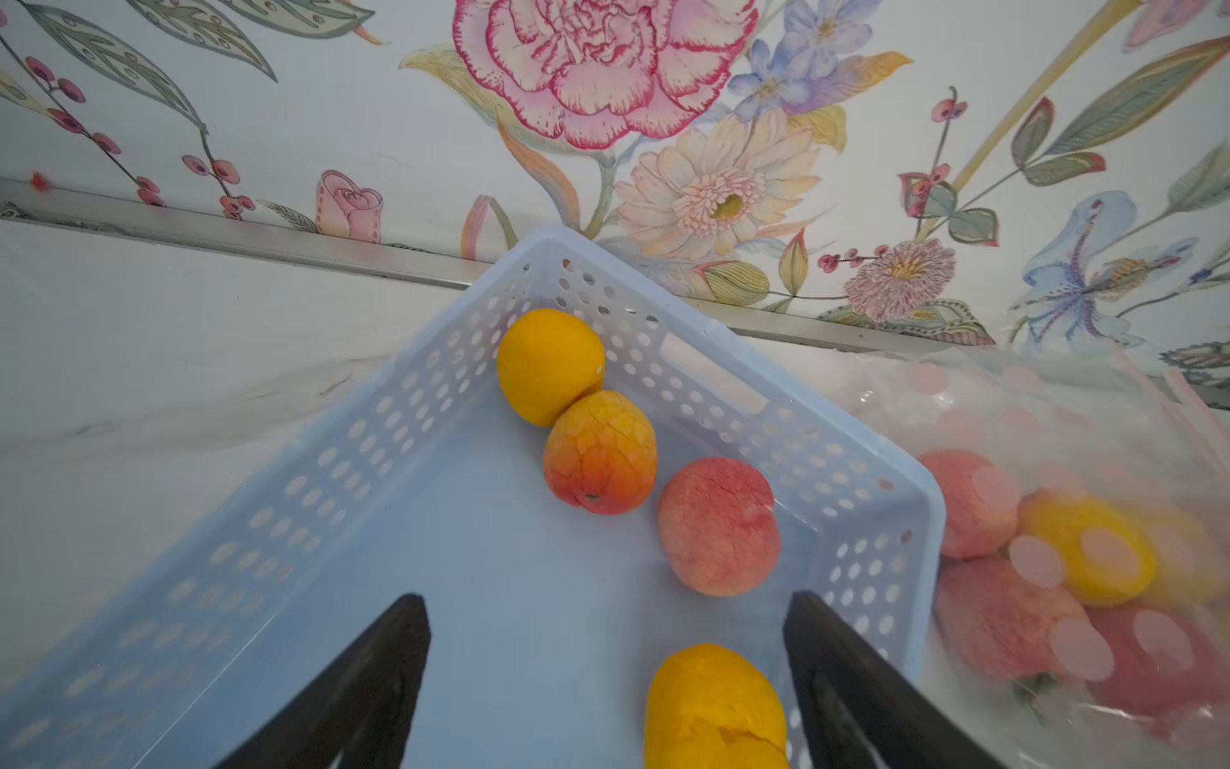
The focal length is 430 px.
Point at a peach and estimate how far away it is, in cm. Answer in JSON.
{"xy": [715, 511], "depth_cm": 21.3}
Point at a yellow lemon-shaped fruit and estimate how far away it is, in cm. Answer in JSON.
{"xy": [553, 359], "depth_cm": 23.0}
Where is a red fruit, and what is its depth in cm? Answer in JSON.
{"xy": [997, 615], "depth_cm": 22.9}
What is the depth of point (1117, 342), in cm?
43.8
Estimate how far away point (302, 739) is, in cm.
5.9
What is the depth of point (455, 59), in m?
0.242
